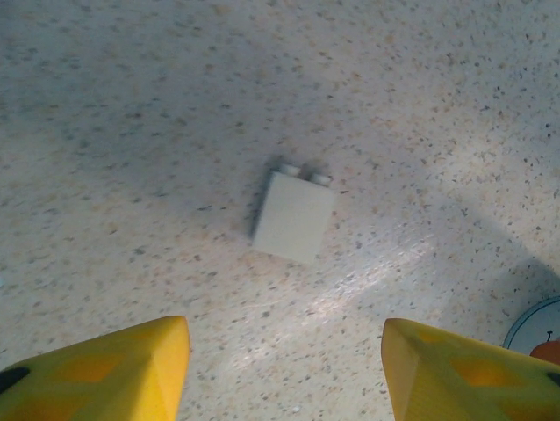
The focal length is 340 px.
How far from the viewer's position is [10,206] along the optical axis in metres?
0.164

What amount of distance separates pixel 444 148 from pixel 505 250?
0.071m

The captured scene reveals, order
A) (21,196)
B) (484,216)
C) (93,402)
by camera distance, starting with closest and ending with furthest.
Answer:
(93,402) → (21,196) → (484,216)

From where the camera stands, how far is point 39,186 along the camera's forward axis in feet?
0.537

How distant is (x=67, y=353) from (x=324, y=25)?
0.164 meters

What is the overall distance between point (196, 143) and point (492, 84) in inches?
6.11

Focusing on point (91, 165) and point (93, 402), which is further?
point (91, 165)

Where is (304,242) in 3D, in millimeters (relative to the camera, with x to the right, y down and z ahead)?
(12, 15, 165)

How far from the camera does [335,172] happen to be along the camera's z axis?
0.176 m

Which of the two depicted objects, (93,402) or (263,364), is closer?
(93,402)

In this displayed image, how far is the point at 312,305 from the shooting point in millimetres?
187

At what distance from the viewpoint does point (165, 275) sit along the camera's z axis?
0.177 meters

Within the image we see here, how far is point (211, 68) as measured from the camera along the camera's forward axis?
162mm

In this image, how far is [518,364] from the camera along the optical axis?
65 mm

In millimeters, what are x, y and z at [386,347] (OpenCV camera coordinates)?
(28, 36, 89)

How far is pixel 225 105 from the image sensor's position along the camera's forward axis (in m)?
0.165

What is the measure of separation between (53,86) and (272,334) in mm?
164

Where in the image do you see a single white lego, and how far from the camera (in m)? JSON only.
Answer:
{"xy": [295, 215], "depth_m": 0.162}
